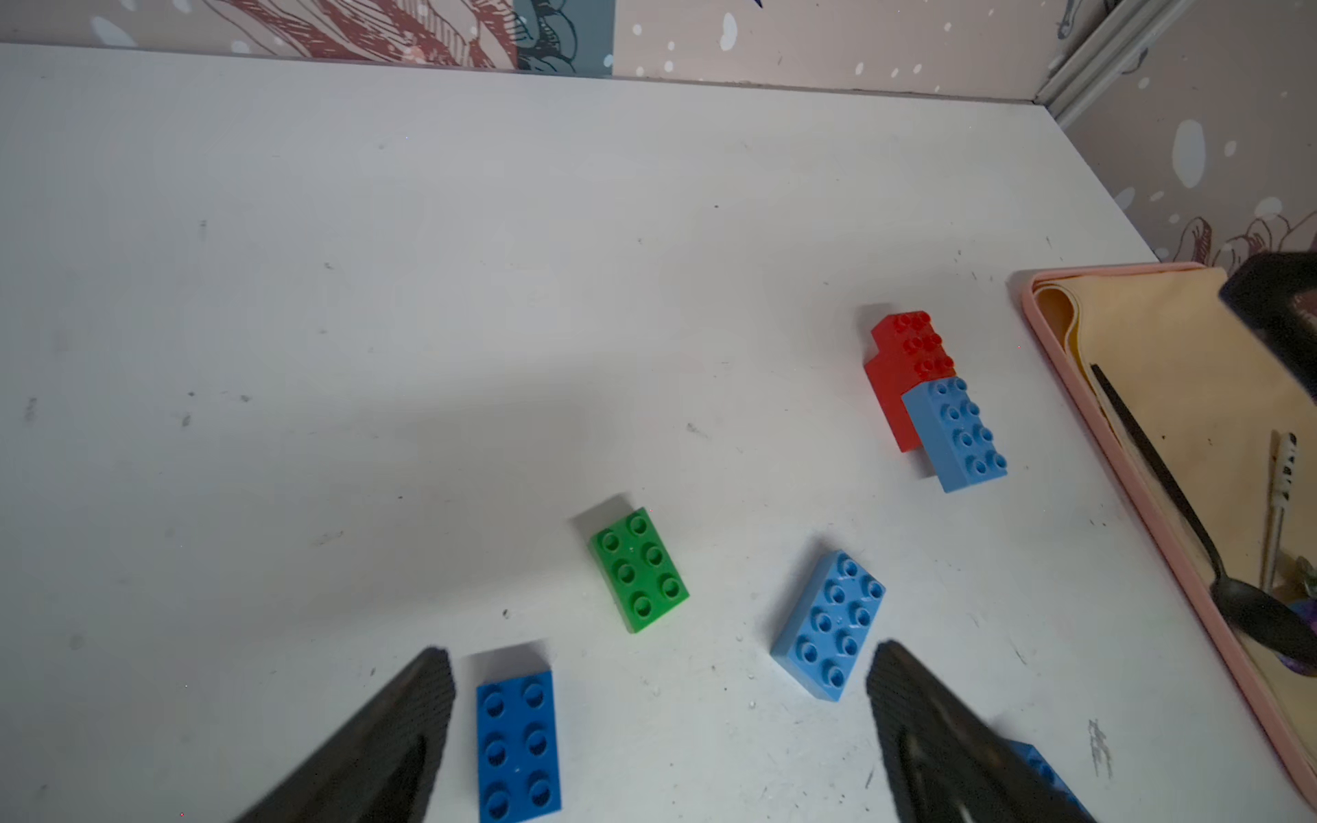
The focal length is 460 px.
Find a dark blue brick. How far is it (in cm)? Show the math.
Position in the image: (518, 745)
Edges: (477, 749), (556, 745)
Apparent size = sqrt((556 - 477)^2 + (749 - 745)^2) = 79 px
Real size ≈ 3.1 cm
Depth = focal length * real size / apparent size = 460 * 3.1 / 79 = 18.1 cm
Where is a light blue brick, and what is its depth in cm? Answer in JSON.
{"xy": [830, 625], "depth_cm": 23.4}
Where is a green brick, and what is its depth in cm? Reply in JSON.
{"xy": [638, 570], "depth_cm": 22.8}
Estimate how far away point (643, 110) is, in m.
0.401
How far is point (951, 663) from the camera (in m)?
0.262
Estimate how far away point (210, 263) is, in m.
0.266
